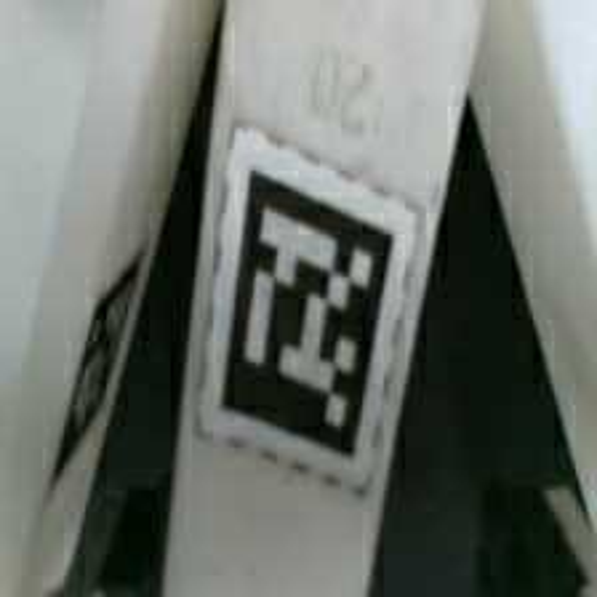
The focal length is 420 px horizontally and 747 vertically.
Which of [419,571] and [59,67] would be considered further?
[419,571]

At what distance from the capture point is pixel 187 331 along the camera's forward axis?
0.288ft

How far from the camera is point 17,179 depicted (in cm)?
7.9

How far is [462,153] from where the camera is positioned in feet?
0.275

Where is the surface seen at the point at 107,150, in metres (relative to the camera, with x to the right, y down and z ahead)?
(-0.034, -0.014, 0.074)

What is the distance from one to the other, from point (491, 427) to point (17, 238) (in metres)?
0.101

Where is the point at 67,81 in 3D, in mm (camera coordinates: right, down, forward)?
(-42, -22, 76)

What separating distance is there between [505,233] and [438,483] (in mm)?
35

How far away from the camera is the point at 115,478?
88 millimetres

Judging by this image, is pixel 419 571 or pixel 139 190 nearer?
pixel 139 190

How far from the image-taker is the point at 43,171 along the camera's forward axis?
0.259 ft

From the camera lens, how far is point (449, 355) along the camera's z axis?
9.2 centimetres

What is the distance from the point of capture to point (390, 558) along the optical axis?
0.329 ft

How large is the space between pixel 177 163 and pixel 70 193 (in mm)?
19

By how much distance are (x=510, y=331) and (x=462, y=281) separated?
13 millimetres

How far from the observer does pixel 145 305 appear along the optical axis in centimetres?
8.7

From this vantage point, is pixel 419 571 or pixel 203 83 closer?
pixel 203 83

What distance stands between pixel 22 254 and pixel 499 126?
0.304 feet

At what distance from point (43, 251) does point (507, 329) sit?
9.5cm

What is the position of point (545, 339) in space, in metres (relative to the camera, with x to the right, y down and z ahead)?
(0.052, 0.006, 0.092)

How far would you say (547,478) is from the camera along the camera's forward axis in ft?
0.323
